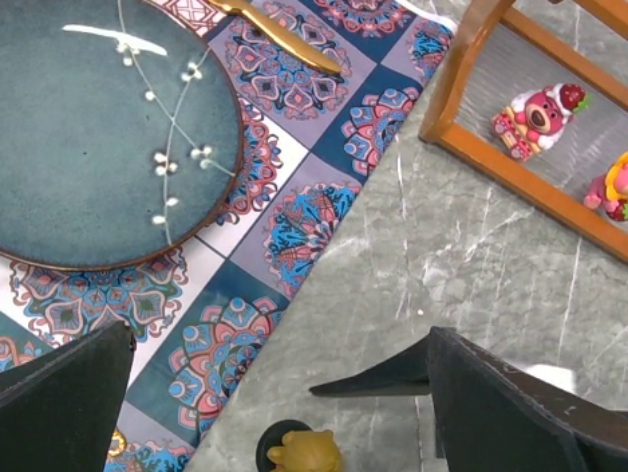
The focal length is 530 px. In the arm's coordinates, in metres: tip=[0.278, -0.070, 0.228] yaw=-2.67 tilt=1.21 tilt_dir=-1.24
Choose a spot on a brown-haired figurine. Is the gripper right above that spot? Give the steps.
Brown-haired figurine: at (299, 459)
Spot straight below the gripper: (180, 393)
Gap right in the image ~ 0.067 m
Gap up in the image ~ -0.039 m
Image right, in the arm's axes = (cos(yaw), sin(yaw)) = (cos(-2.67), sin(-2.67)) = (-0.891, -0.454)
Image up, in the arm's axes = (-sin(yaw), cos(yaw)) = (0.454, -0.891)
Move = gap right * image right + gap up * image up = 0.067 * (-0.891, -0.454) + (-0.039) * (0.454, -0.891) = (-0.077, 0.004) m
Target = tip + move = (0.278, -0.070) + (-0.077, 0.004) = (0.201, -0.066) m
Distance to move = sqrt((-0.077)**2 + 0.004**2) = 0.077 m
Lined up (within 0.02 m)? 0.077 >= 0.02, so no
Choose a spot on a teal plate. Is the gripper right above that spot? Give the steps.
Teal plate: at (67, 124)
Spot straight below the gripper: (180, 393)
Gap right in the image ~ -0.092 m
Gap up in the image ~ 0.175 m
Image right, in the arm's axes = (cos(yaw), sin(yaw)) = (cos(-2.67), sin(-2.67)) = (-0.891, -0.454)
Image up, in the arm's axes = (-sin(yaw), cos(yaw)) = (0.454, -0.891)
Move = gap right * image right + gap up * image up = -0.092 * (-0.891, -0.454) + 0.175 * (0.454, -0.891) = (0.161, -0.114) m
Target = tip + move = (0.278, -0.070) + (0.161, -0.114) = (0.439, -0.184) m
Distance to move = sqrt(0.161**2 + (-0.114)**2) = 0.197 m
Lined up (within 0.02 m)? 0.197 >= 0.02, so no
